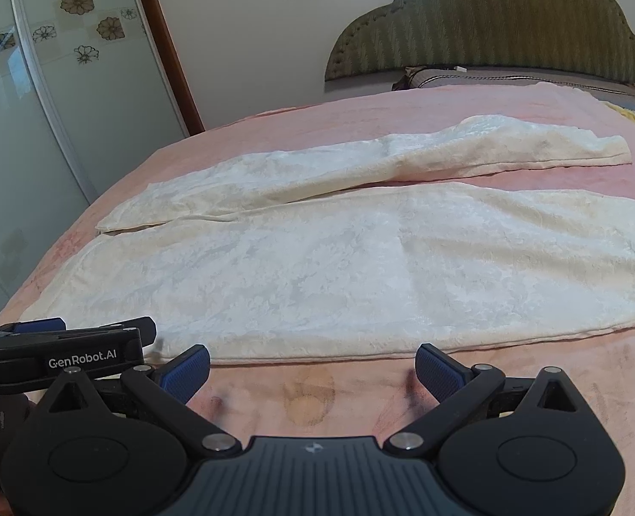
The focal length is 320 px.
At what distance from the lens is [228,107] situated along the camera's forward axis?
1.473 metres

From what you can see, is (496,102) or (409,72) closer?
(496,102)

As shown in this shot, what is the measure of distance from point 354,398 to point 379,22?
4.831 ft

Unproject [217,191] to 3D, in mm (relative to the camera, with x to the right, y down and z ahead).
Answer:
(-120, -81, 367)

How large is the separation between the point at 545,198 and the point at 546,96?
1.781 feet

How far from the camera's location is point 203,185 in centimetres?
39.9

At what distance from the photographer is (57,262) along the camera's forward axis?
1.286 ft

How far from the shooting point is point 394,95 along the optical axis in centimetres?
66.7

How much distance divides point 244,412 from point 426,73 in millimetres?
1281

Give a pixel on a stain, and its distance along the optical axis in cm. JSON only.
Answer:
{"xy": [311, 399], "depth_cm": 15.8}

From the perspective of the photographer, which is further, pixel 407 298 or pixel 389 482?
pixel 407 298

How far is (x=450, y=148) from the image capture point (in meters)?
0.301

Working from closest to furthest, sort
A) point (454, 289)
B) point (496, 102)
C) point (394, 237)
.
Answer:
point (454, 289)
point (394, 237)
point (496, 102)

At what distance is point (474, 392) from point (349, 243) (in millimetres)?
192

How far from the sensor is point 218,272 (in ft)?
0.864

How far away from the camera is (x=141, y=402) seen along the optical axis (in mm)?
66

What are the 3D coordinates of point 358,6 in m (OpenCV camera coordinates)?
(0.186, -1.124, 1.089)

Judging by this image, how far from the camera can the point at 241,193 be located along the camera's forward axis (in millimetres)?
345
